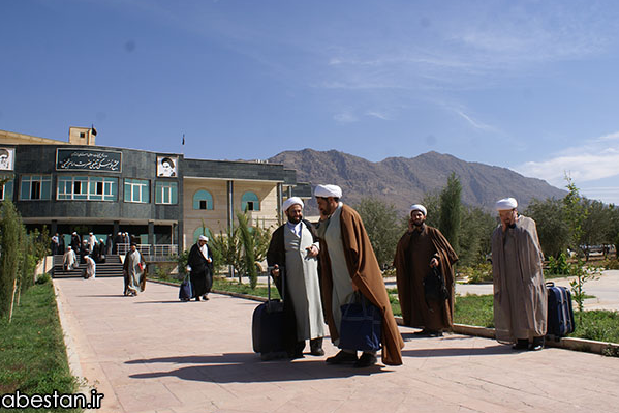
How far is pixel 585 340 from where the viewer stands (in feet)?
18.6

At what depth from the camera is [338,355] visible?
500cm

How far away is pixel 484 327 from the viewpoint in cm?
683

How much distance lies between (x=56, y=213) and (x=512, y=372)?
37.3 meters

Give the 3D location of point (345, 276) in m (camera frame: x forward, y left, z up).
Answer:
(4.97, -0.35, -0.69)

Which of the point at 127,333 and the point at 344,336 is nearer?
the point at 344,336

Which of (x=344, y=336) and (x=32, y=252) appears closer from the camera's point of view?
(x=344, y=336)

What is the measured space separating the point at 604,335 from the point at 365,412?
3.75 metres

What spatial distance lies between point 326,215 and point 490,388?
7.13 ft

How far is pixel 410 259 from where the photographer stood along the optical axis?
7060 millimetres

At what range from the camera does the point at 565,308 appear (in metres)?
5.92

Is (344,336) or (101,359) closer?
(344,336)

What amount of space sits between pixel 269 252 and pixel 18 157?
37.8m

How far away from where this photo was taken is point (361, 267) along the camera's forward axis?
476 centimetres

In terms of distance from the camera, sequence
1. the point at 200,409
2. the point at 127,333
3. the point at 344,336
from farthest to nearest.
the point at 127,333
the point at 344,336
the point at 200,409

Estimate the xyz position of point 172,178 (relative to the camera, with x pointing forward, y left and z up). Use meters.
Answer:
(40.74, 11.00, 2.23)

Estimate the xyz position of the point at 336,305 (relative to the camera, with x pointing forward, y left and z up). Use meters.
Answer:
(5.01, -0.27, -0.98)

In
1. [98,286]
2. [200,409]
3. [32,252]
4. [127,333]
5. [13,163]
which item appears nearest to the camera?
[200,409]

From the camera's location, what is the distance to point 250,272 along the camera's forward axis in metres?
17.4

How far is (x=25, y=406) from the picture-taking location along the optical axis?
3558 millimetres

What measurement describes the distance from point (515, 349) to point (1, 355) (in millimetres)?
5732

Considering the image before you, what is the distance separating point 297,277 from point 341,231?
0.80 m

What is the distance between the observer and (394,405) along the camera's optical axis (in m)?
3.64
